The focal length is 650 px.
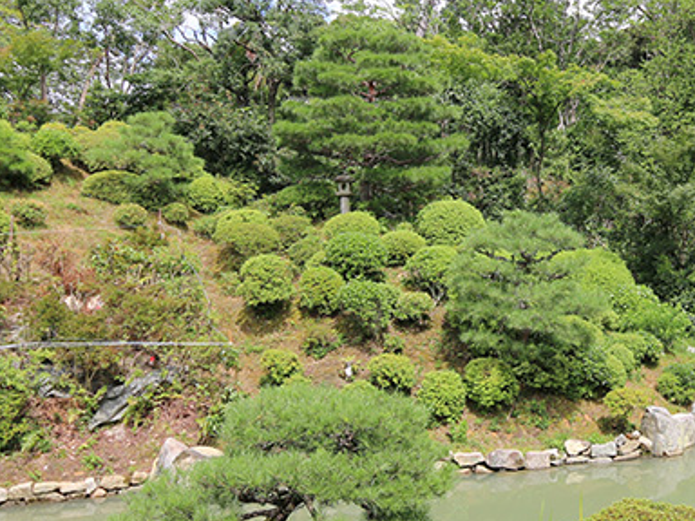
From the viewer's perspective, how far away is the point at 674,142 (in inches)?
449

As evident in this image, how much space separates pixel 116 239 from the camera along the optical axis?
36.6 ft

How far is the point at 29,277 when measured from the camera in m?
10.3

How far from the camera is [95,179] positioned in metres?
14.6

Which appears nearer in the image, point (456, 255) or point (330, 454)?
point (330, 454)

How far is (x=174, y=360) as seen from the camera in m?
9.27

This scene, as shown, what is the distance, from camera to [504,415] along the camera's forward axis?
8.84 meters

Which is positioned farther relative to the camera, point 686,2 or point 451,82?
point 451,82

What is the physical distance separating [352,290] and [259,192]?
6746 millimetres

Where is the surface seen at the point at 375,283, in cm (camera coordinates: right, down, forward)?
(53, 34, 1013)

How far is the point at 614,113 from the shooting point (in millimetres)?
12576

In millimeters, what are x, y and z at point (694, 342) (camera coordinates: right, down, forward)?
(6058, 1453, 10264)

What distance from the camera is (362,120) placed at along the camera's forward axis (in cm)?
1300

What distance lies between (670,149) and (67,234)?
10.6 meters

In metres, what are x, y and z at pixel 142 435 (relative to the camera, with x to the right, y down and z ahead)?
(-2.30, 2.11, 8.76)

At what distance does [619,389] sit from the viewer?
8.50 meters

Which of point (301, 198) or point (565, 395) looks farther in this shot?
point (301, 198)

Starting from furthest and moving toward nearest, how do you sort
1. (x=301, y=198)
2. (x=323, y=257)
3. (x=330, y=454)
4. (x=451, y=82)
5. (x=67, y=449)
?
(x=451, y=82) > (x=301, y=198) > (x=323, y=257) > (x=67, y=449) > (x=330, y=454)

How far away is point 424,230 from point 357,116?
289 cm

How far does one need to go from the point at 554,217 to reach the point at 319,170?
5.98 meters

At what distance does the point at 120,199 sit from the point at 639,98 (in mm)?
10937

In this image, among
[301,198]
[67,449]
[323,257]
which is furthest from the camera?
[301,198]

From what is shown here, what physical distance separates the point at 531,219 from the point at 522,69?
6.77m
